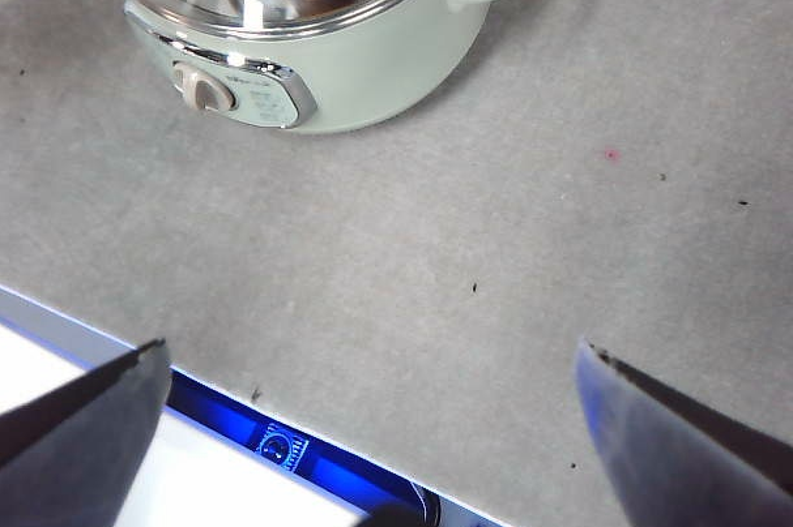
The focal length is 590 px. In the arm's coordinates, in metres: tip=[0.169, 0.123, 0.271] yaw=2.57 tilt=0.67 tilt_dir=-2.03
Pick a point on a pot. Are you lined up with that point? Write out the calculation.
Pot: pixel (306, 31)
Spot straight below the gripper: (416, 397)
Offset right in the picture ~ -0.050 m
Offset up in the picture ~ 0.174 m
Picture right, in the arm's axes = (cos(yaw), sin(yaw)) = (cos(2.57), sin(2.57)) = (-0.841, 0.541)
Picture up, in the arm's axes = (-sin(yaw), cos(yaw)) = (-0.541, -0.841)
Move = offset right * picture right + offset up * picture up = -0.050 * (-0.841, 0.541) + 0.174 * (-0.541, -0.841) = (-0.052, -0.173) m
New position = tip + move = (0.169, 0.123) + (-0.052, -0.173) = (0.117, -0.050) m
Distance to move = sqrt((-0.052)**2 + (-0.173)**2) = 0.181 m
Lined up (within 0.02 m)? 0.181 >= 0.02, so no
